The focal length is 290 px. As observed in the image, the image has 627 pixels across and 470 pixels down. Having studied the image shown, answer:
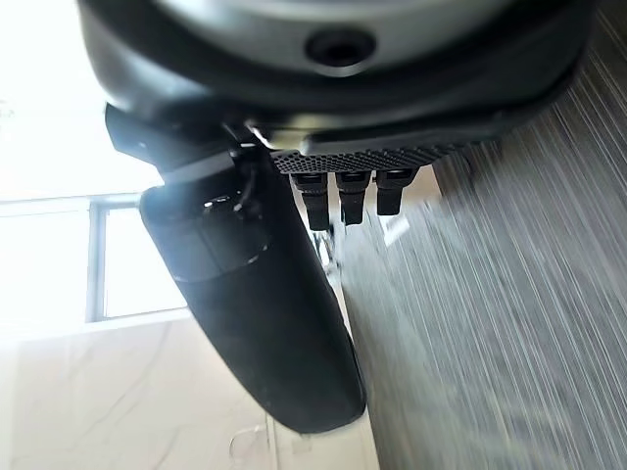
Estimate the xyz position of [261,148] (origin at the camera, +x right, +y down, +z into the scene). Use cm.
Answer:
(-1.1, -2.1, 6.4)

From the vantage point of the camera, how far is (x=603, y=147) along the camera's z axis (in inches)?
23.74

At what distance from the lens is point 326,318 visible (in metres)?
0.08

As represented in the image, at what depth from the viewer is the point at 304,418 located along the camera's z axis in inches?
3.43

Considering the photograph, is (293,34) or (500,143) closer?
(293,34)

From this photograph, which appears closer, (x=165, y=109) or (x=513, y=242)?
(x=165, y=109)

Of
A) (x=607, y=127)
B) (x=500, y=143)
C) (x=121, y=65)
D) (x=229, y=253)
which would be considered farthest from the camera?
(x=500, y=143)

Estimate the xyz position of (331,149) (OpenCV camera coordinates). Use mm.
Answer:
(4, -20, 61)

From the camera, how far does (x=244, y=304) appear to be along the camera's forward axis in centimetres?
7.0

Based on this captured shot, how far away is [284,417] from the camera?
8.7 centimetres

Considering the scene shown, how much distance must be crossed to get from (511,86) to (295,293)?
0.192 ft

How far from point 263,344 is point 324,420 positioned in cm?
3.5

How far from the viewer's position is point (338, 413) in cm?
8.8

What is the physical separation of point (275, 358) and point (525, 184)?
0.94 m

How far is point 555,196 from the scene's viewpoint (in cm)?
71.8

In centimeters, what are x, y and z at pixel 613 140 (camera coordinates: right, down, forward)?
(60.3, -21.0, 58.3)

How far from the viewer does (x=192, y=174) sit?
60mm

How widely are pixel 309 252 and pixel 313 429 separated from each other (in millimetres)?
57

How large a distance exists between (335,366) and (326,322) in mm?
14

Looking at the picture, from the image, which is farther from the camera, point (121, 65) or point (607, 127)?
point (607, 127)

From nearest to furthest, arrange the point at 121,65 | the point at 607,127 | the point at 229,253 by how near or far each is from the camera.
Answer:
the point at 121,65 → the point at 229,253 → the point at 607,127

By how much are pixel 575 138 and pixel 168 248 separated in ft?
2.91

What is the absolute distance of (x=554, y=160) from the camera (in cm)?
71.1
